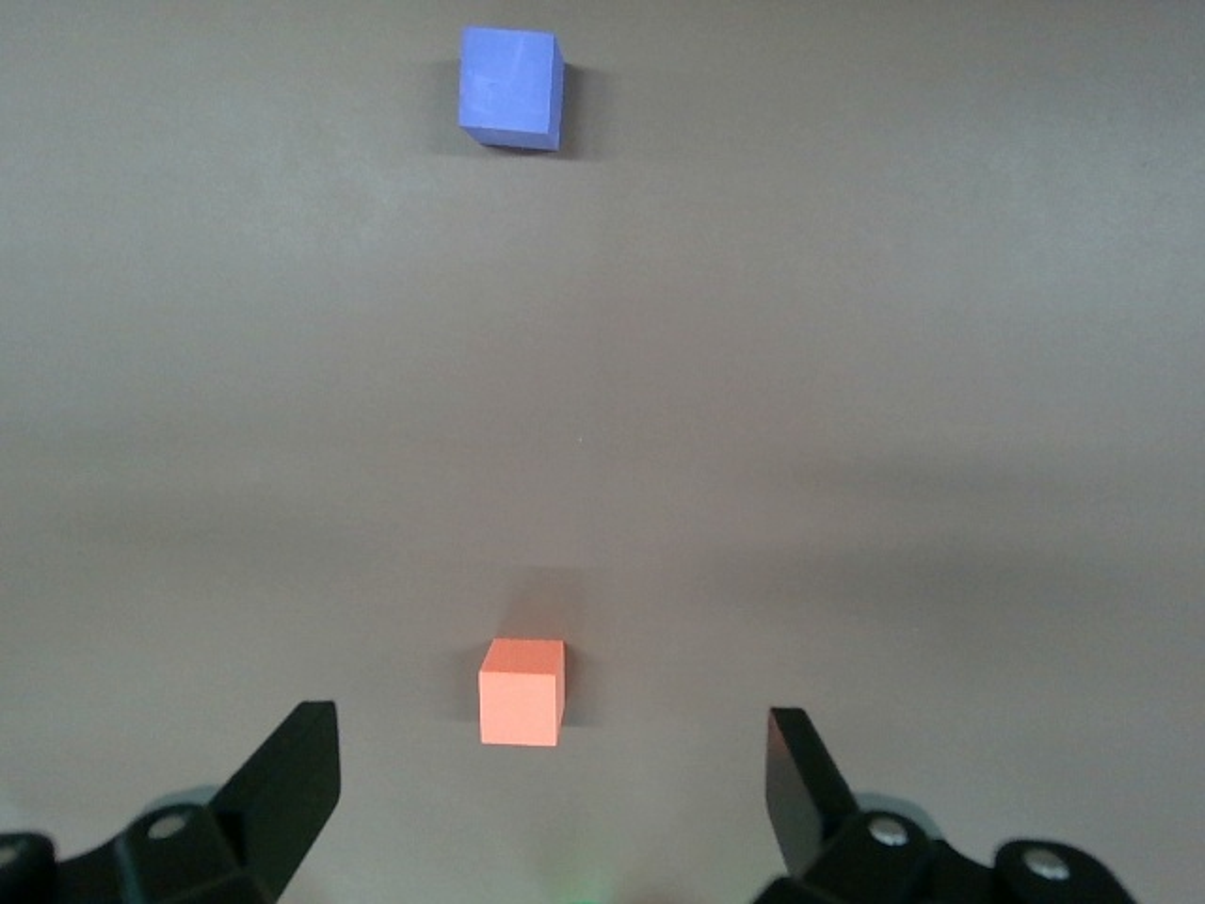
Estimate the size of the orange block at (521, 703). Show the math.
Real size ≈ 8.4 cm
Endpoints: (521, 639), (521, 744)
Size in pixels = 744 - 639 = 105 px
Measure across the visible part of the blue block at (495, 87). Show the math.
Real size ≈ 6.7 cm
Endpoints: (459, 85), (561, 91)
Size in pixels = √((561 - 459)² + (91 - 85)²) = 102 px
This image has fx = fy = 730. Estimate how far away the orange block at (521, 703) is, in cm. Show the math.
Distance = focal length · real size / size in pixels = 730 · 8.4 / 105 = 58.4 cm
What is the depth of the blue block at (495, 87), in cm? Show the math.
Distance = focal length · real size / size in pixels = 730 · 6.7 / 102 = 48.0 cm
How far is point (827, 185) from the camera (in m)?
0.531
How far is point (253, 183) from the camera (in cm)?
54.7
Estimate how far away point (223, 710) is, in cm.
65.1
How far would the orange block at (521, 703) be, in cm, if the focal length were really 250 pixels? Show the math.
Distance = focal length · real size / size in pixels = 250 · 8.4 / 105 = 20.0 cm
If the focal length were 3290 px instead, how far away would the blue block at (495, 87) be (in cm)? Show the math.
Distance = focal length · real size / size in pixels = 3290 · 6.7 / 102 = 216.1 cm
